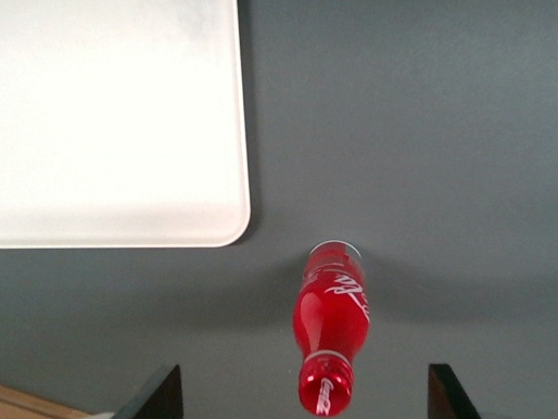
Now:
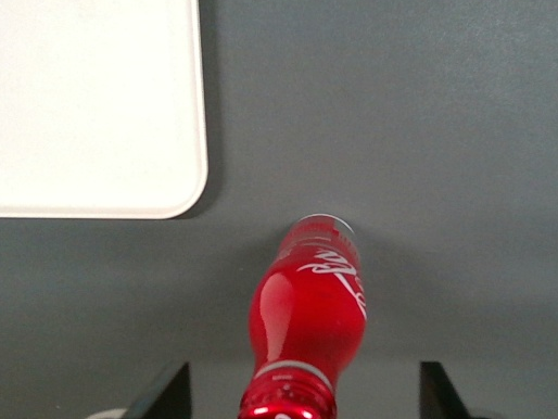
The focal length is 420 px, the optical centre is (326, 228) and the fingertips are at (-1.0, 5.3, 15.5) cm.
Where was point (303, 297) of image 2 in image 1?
[329, 310]
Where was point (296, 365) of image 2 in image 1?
[329, 353]
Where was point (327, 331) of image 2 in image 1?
[345, 332]
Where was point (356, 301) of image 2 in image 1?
[363, 311]
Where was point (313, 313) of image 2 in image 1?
[336, 321]
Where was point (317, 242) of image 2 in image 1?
[334, 268]
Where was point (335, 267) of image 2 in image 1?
[348, 288]
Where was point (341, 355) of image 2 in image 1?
[354, 346]
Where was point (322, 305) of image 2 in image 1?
[341, 315]
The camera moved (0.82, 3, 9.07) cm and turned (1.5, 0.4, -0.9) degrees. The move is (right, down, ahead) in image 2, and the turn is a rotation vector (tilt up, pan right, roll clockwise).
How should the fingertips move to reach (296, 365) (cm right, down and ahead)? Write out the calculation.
Match in image 1: (329, 353)
Lens distortion: small
Corrected for the turn = (329, 353) rotated by (-1.5, -0.4, 0.9) degrees = (324, 365)
Parallax in x = 324 - 296 = 28 px
Pixels from centre = 324 - 326 = -2 px
Depth = (focal length × move right - pixels from centre × move ahead) / parallax = (420 × 0.82 - (-2) × 9.07) / 28 = (344.4 - (-18.14)) / 28 = 362.54 / 28 = 12.9 cm
Right of the camera = (x - centre x) × depth / focal length = (296 - 326) × 12.9 / 420 = -0.9 cm
Down from the camera = (y - centre y) × depth / focal length = (365 - 228) × 12.9 / 420 = 4.2 cm
Offset = (right, down, depth) - fingertips = (-0.9, 4.2, 12.9) - (-1.0, 5.3, 15.5) = (0.1, -1.1, -2.6) cm
Would closing now pinch that exact spot? maybe
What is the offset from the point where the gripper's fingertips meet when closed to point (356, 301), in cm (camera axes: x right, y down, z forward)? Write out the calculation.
Match in image 1: (363, 311)
Lens distortion: small
Corrected for the turn = (363, 311) rotated by (-1.5, -0.4, 0.9) degrees = (359, 323)
Parallax in y = 323 - 301 = 22 px
Pixels from centre = 323 - 228 = 95 px
Depth = (focal length × move down - pixels from centre × move ahead) / parallax = (420 × 3 - 95 × 9.07) / 22 = (1260 - 861.65) / 22 = 398.35 / 22 = 18.1 cm
Right of the camera = (x - centre x) × depth / focal length = (356 - 326) × 18.1 / 420 = 1.3 cm
Down from the camera = (y - centre y) × depth / focal length = (301 - 228) × 18.1 / 420 = 3.1 cm
Offset = (right, down, depth) - fingertips = (1.3, 3.1, 18.1) - (-1.0, 5.3, 15.5) = (2.3, -2.2, 2.6) cm
Would closing now pinch that exact spot? no
